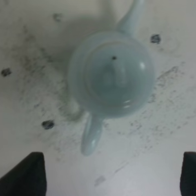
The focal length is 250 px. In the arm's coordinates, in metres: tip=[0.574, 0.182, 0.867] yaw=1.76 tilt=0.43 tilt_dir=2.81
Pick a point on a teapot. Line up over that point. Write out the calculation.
Teapot: at (112, 75)
Going straight down, the gripper lands at: (84, 125)
Gap right in the picture ≈ 0.013 m
Gap up in the picture ≈ 0.045 m
Picture right, in the arm's axes = (cos(yaw), sin(yaw)) = (cos(1.76), sin(1.76)) = (-0.188, 0.982)
Picture up, in the arm's axes = (-sin(yaw), cos(yaw)) = (-0.982, -0.188)
Move = gap right · picture right + gap up · picture up = 0.013 · (-0.188, 0.982) + 0.045 · (-0.982, -0.188) = (-0.047, 0.004) m
Goal = tip + move = (0.574, 0.182) + (-0.047, 0.004) = (0.527, 0.186) m
Length of the move = √((-0.047)² + 0.004²) = 0.047 m
Lined up before moving (within 0.02 m)? 0.047 ≥ 0.02, so no
